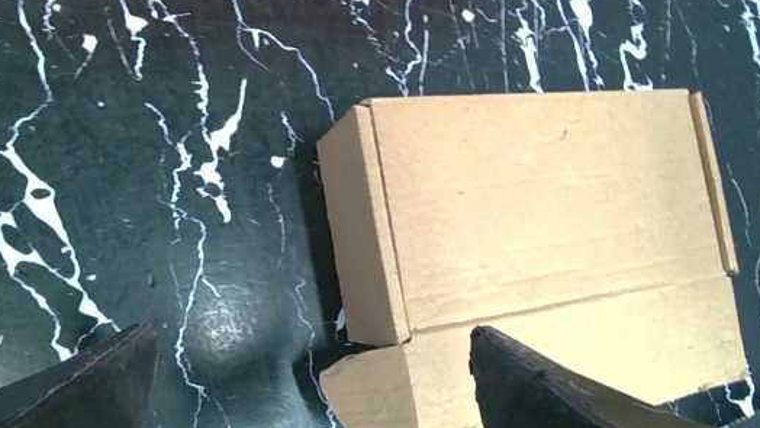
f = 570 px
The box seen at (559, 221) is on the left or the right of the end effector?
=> Right.
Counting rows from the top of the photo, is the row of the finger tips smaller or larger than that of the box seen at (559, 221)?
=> Larger.
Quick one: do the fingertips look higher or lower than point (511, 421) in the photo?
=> Higher.
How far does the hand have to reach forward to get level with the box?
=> 8.4 cm.
